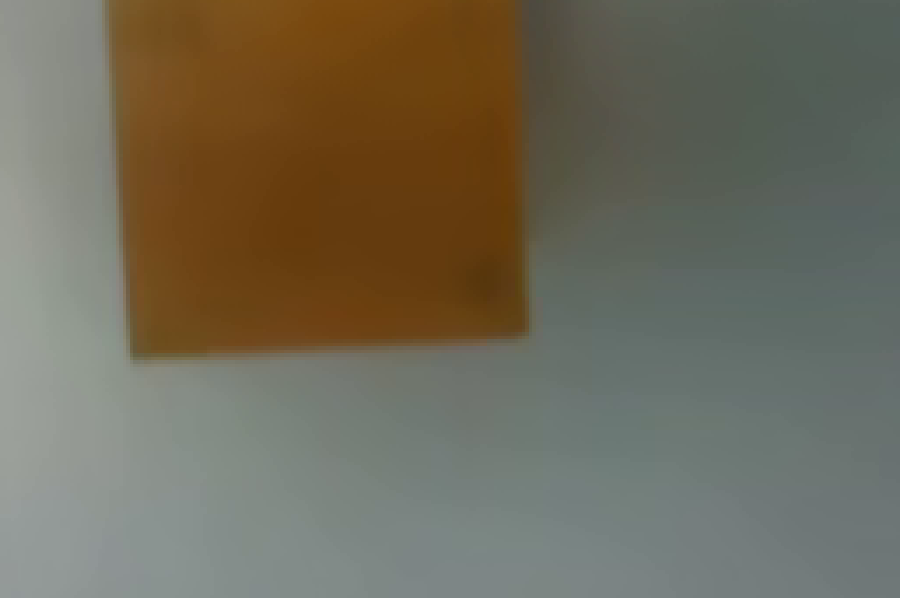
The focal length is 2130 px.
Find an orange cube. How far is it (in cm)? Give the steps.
Position in the image: (320, 141)
Edges: (115, 151), (521, 132)
Apparent span = √((521 − 115)² + (151 − 132)²) = 406 px
Real span ≈ 3.8 cm
Distance = focal length × real span ÷ apparent span = 2130 × 3.8 ÷ 406 = 19.9 cm
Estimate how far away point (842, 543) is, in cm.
24.3
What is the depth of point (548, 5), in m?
0.236
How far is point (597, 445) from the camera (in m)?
0.240
